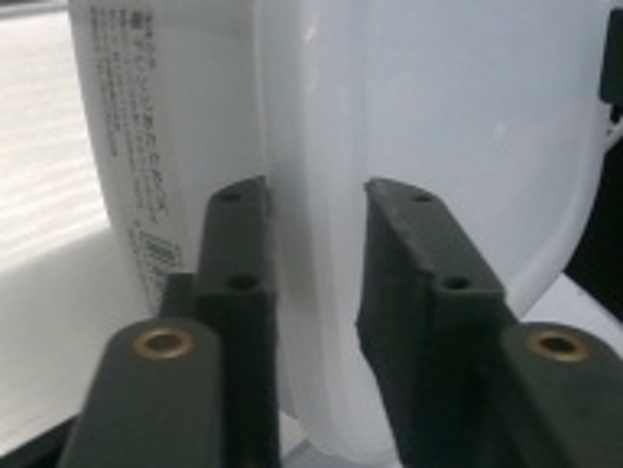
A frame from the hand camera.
Question: Could you tell me how far apart the spot at pixel (588,89) and the spot at pixel (219,342) really are? Roughly is fine. Write numbers in words.
Answer: six inches

Question: Is it more than 7 inches from the camera to the spot at pixel (50,339)?
Answer: yes

Question: Where along the depth axis is the spot at pixel (588,89), counting from the camera? Roughly is fine. Write numbers in words.
Answer: eight inches

Question: What distance separates the spot at pixel (219,342) from the camera? Roughly is fine. Write numbers in words.
Answer: three inches

